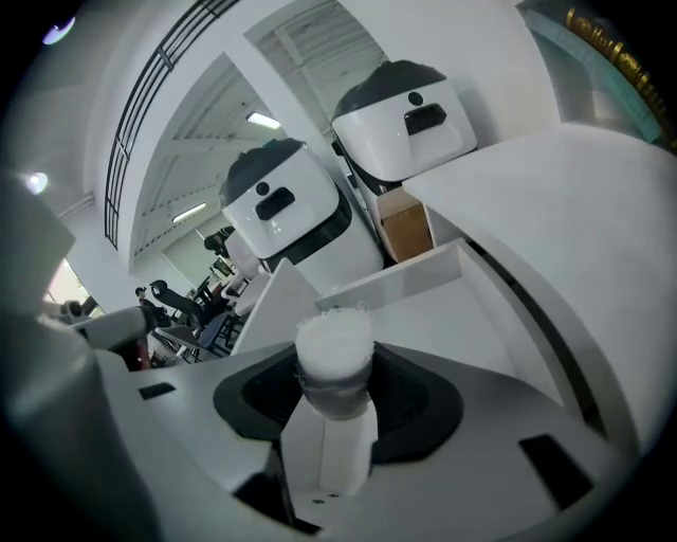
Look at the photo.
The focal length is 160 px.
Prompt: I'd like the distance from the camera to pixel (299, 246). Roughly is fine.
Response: 69 centimeters

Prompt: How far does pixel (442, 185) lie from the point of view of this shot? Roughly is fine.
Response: 15 centimeters

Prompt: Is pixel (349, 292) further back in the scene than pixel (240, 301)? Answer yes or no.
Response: no

